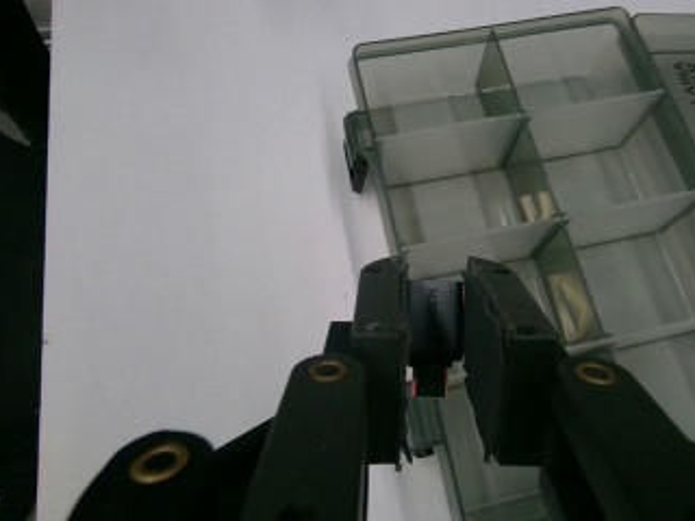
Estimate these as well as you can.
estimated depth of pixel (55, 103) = 0.26 metres
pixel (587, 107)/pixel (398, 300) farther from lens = pixel (587, 107)
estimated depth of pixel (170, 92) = 0.26 metres
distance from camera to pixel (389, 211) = 0.18 metres
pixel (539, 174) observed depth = 0.19 metres
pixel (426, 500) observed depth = 0.18 metres
